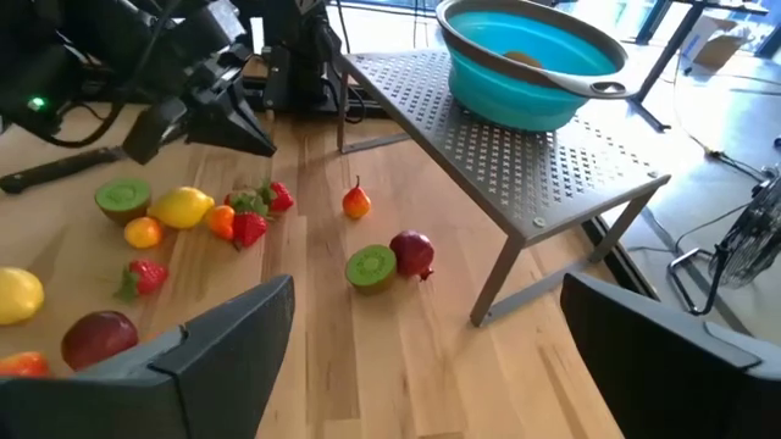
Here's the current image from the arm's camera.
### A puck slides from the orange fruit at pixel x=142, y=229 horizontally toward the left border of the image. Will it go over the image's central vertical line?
no

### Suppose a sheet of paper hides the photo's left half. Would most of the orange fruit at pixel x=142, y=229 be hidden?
yes

